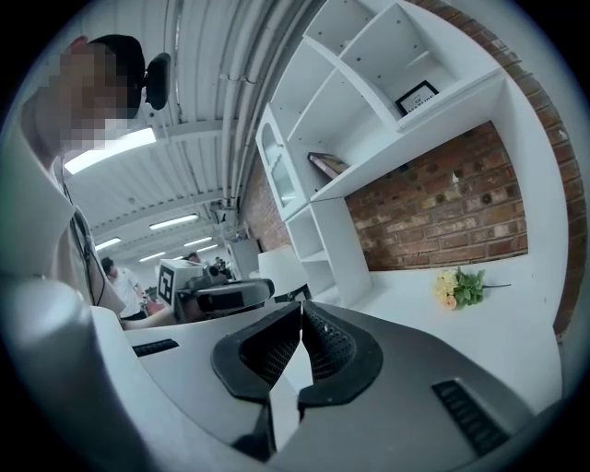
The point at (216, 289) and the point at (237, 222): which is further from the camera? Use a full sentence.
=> Of the point at (216, 289) and the point at (237, 222), the one with the larger depth is the point at (237, 222).
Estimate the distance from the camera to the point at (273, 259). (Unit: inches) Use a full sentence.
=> The picture puts the point at (273, 259) at a depth of 21 inches.
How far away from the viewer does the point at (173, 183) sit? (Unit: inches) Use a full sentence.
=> The point at (173, 183) lies at roughly 81 inches from the camera.
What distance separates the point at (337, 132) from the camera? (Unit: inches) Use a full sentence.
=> The distance between the lens and the point at (337, 132) is 24 inches.
